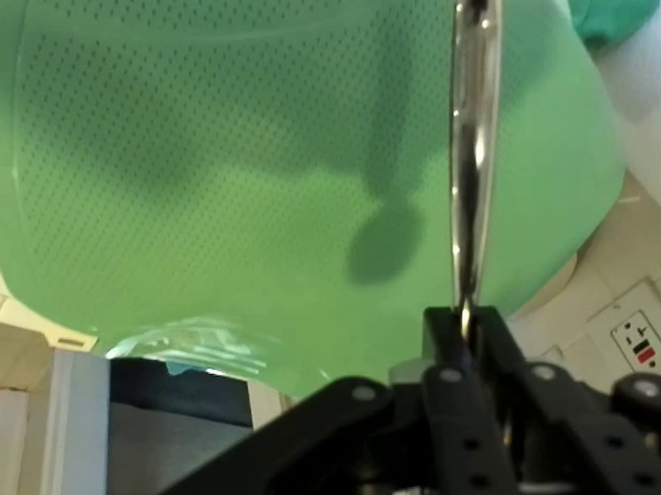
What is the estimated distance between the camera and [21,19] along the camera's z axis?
6.90 inches

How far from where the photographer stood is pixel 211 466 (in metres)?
0.098

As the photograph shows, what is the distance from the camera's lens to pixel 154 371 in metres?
2.231

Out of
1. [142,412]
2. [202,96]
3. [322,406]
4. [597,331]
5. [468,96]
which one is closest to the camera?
[322,406]

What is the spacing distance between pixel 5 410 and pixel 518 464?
243.4 cm

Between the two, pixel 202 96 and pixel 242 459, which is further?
pixel 202 96

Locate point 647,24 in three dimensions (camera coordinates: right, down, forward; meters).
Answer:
(0.231, -0.163, 0.452)

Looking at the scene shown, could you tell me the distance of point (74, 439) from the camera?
182.9cm

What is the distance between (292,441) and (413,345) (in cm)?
16.4

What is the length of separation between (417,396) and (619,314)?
1.638ft

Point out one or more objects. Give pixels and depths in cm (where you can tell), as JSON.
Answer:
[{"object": "metal spoon", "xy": [475, 132], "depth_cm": 15.2}, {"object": "green lid", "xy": [213, 176]}]

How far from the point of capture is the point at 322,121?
208mm

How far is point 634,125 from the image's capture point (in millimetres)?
461

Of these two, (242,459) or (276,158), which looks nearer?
(242,459)

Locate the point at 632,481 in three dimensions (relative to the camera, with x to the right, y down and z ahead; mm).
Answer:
(43, 33, 86)

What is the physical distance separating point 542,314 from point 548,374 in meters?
0.530

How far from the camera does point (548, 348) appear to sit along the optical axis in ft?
1.985

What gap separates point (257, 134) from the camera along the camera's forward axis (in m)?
0.207
